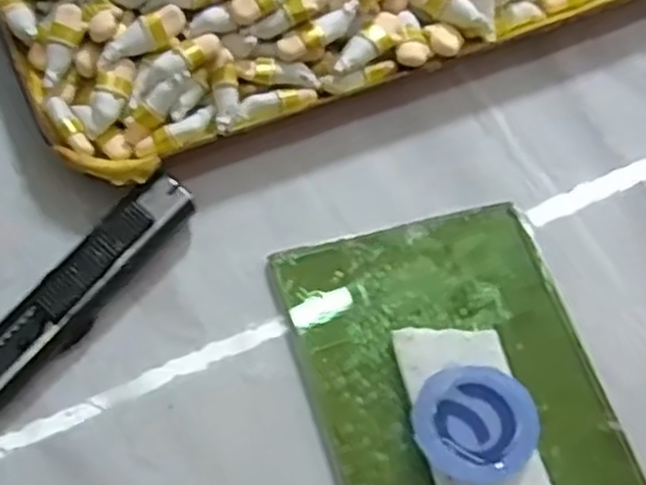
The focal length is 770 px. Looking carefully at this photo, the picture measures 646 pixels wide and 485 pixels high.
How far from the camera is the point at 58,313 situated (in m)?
0.176

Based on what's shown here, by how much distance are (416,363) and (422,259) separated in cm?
2.7

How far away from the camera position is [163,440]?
18.2 centimetres

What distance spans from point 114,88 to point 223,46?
1.17 inches

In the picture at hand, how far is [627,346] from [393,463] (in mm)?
66

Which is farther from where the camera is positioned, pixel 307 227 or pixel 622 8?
pixel 622 8

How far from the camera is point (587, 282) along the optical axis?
0.696ft

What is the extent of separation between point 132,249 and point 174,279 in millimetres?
15

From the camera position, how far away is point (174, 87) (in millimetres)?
193

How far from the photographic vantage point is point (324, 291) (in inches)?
7.75

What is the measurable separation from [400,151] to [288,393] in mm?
72

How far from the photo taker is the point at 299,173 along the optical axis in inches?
8.30

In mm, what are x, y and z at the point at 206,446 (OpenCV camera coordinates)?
(-29, 50, 183)

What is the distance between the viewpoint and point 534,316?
8.01 inches

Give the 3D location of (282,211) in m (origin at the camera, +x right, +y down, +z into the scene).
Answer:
(-0.012, -0.008, 0.206)

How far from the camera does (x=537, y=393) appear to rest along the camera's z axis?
0.648ft

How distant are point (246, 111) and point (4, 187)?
2.64 inches

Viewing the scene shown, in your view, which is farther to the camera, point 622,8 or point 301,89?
point 622,8

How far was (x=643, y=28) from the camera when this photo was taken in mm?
238

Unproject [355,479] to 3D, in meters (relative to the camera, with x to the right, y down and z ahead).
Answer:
(0.006, 0.056, 0.184)
